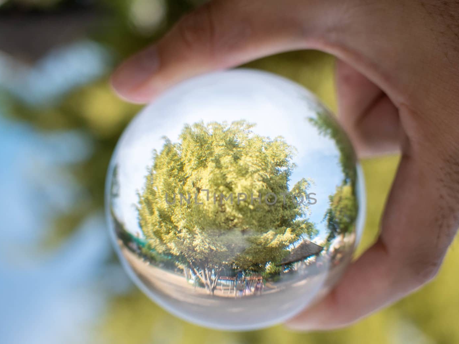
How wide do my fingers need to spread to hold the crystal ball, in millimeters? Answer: I'd say 80 mm.
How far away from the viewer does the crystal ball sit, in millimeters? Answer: The depth is 150 mm.
